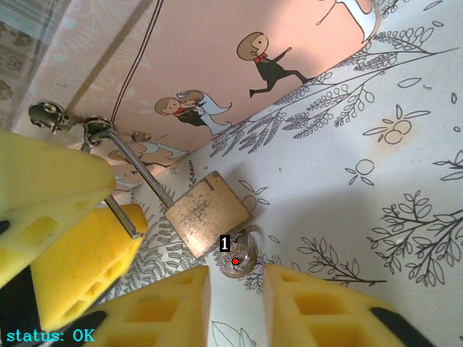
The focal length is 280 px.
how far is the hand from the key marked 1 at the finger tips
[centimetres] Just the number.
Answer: 2.8
